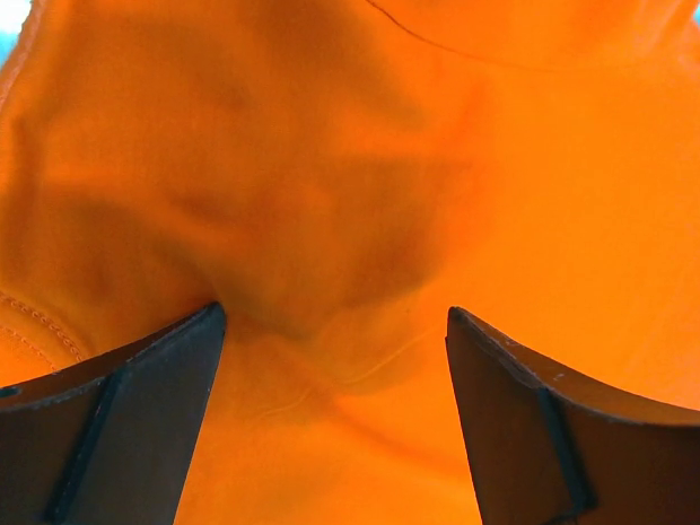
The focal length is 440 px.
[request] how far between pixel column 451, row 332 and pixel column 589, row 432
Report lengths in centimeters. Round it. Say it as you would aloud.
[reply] Eight centimetres
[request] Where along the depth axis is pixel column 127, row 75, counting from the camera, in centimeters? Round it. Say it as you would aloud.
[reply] Twelve centimetres
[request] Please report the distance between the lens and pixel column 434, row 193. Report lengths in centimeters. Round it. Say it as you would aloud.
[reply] Sixteen centimetres
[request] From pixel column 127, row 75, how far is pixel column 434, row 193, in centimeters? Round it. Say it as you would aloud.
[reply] Ten centimetres
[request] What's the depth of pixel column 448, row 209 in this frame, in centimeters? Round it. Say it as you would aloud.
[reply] Sixteen centimetres
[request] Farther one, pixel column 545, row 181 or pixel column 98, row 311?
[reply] Pixel column 545, row 181
